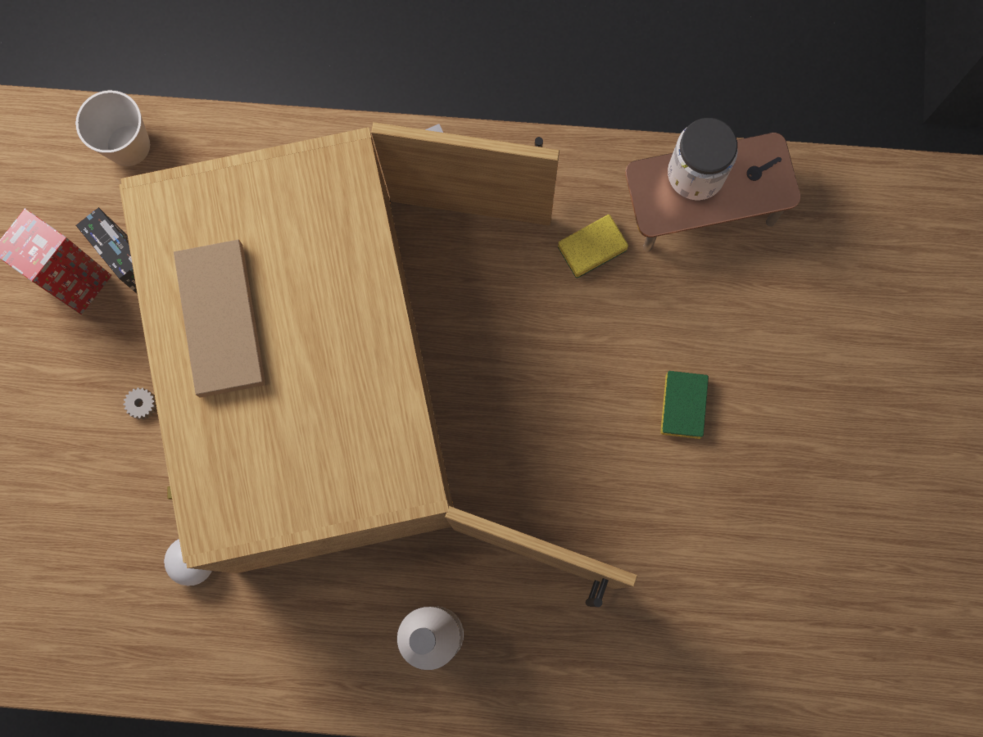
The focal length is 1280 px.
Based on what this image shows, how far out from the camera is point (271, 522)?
150.7 cm

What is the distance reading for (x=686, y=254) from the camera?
1.852m

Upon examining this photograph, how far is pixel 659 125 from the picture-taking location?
2676mm

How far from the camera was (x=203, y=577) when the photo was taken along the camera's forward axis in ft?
5.689

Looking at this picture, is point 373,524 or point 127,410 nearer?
point 373,524

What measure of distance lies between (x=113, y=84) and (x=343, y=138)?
1.312 metres

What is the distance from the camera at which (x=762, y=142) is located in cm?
177.6

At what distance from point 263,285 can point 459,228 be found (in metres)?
0.396

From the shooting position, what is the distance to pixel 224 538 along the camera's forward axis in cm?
150.4

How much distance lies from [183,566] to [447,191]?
624mm

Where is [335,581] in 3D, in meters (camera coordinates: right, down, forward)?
(-0.216, 0.295, 1.774)

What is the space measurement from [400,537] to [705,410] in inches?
18.32

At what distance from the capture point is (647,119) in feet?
8.788

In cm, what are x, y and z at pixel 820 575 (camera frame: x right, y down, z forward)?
(45.4, 28.6, 176.8)

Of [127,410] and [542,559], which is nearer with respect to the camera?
[542,559]

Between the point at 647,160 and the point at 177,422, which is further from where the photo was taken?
the point at 647,160

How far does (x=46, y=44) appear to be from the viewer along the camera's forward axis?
272.3 centimetres
